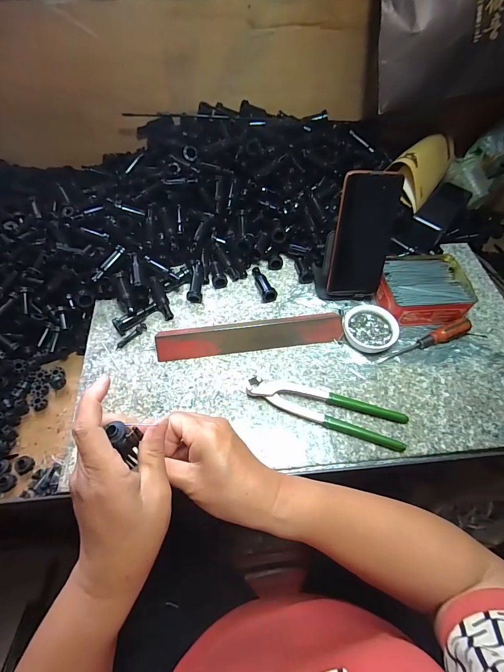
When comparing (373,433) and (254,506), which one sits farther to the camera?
(373,433)

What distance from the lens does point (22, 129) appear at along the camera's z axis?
2.048 feet

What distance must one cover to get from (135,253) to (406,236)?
438 mm

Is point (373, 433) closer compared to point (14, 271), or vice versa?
point (373, 433)

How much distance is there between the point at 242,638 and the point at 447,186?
28.52 inches

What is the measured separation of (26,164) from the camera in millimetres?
662

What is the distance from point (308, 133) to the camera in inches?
23.34

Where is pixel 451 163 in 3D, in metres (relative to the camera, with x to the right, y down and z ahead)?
(0.405, -0.350, 0.675)

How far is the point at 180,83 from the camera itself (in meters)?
0.578

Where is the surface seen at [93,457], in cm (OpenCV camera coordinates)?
(-10.3, 7.9, 21.6)

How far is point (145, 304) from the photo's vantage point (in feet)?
1.609

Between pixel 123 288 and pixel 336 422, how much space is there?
0.347 m

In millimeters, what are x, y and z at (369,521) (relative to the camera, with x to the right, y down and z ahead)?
(96, 152, 272)

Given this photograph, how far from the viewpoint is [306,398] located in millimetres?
431

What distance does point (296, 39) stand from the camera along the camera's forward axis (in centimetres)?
54.3

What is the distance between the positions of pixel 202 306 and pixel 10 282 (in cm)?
27.5

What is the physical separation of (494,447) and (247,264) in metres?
0.423

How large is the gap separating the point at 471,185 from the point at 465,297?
30.4 cm

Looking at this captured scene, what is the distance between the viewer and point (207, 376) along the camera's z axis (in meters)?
0.446

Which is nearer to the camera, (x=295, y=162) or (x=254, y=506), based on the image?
(x=254, y=506)

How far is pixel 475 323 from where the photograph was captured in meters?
0.507

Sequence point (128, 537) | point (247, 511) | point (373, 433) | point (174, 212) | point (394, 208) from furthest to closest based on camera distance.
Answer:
point (174, 212), point (394, 208), point (373, 433), point (247, 511), point (128, 537)

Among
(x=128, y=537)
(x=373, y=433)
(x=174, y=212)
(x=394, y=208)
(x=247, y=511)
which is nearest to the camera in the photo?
(x=128, y=537)
